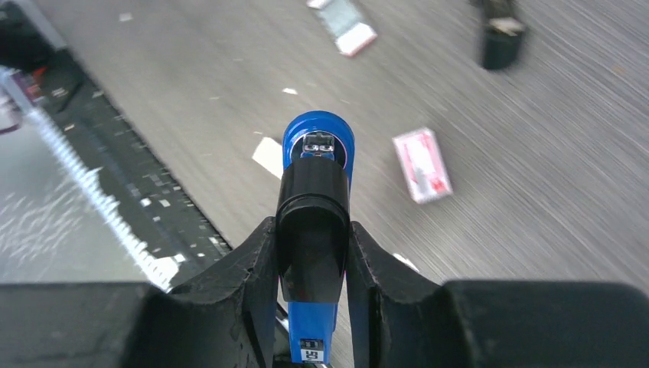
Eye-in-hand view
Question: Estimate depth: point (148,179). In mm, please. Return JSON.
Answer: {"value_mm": 458}

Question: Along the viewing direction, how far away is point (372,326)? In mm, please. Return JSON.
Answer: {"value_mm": 84}

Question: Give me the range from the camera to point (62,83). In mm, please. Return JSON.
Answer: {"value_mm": 497}

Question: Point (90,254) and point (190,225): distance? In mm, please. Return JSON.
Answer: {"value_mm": 192}

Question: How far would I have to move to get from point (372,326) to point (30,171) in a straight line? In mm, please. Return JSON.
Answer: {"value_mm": 660}

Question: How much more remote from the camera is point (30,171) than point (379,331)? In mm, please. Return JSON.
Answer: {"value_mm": 457}

